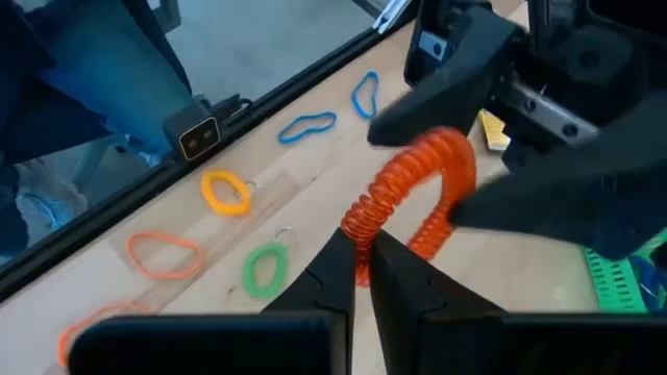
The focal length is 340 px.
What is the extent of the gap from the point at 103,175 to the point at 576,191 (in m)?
1.253

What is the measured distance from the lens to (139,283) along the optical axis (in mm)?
311

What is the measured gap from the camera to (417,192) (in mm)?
404

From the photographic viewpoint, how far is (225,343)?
1.38 inches

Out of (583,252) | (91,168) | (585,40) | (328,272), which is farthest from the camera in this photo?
(91,168)

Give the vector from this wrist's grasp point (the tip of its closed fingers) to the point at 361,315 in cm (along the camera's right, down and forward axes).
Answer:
(1.8, 10.9, 22.6)

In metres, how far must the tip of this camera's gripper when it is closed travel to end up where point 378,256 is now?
0.021

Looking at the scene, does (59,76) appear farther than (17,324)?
Yes

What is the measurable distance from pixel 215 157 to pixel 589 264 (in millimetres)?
453

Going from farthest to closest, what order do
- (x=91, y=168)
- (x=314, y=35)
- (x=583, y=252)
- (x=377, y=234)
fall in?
(x=314, y=35) > (x=91, y=168) > (x=583, y=252) > (x=377, y=234)

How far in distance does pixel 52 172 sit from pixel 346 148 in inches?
39.35

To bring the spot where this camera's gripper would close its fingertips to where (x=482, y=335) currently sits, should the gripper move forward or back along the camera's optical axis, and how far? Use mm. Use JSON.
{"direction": "back", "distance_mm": 67}

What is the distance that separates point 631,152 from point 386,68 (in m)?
0.407

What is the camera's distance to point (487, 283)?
372mm

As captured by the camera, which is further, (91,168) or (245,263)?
(91,168)

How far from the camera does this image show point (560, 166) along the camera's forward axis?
106 mm

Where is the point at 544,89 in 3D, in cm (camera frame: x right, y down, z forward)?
(9.6, -4.4, 15.2)

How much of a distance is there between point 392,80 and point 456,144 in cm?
40.2

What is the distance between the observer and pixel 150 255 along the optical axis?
32.3 cm

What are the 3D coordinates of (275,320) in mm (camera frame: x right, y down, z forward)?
(-6, 14, 35)

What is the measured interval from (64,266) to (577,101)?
1.317 feet

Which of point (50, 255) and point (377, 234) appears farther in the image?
point (50, 255)

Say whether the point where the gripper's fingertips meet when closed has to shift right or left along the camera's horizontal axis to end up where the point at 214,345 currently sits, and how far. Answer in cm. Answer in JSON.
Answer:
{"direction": "left", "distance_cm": 2.3}

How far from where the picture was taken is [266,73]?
1430mm

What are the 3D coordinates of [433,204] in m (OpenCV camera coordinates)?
(0.120, 0.022, 0.402)

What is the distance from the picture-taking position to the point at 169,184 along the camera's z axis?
1.171 feet

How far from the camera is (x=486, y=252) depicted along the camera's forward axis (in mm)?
388
